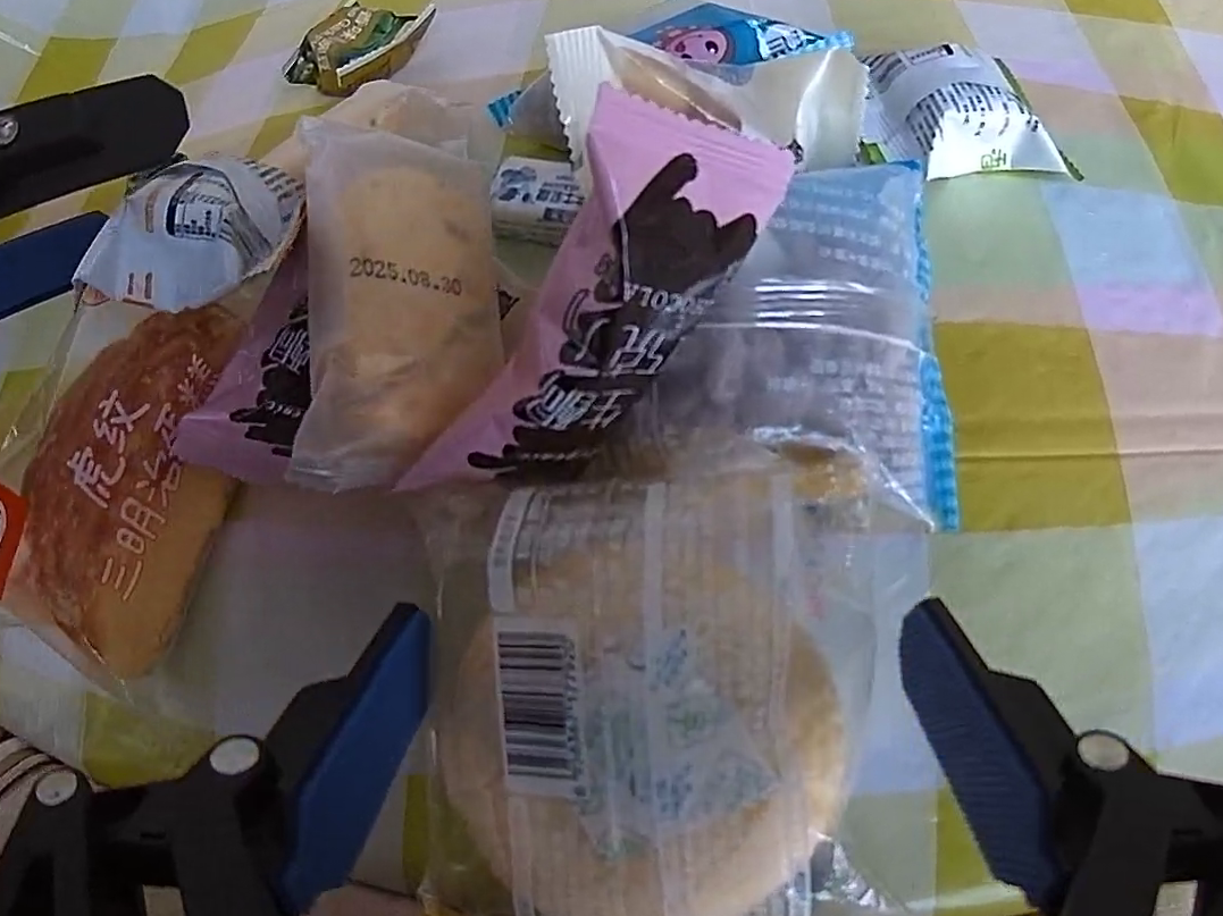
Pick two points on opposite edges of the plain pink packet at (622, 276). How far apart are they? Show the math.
Actual size: about 6.5 cm
Opposite edges: (518, 481), (701, 123)
Apparent size = sqrt((701 - 518)^2 + (481 - 123)^2) = 402 px
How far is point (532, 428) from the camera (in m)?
0.110
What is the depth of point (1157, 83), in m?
0.209
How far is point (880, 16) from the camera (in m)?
0.230
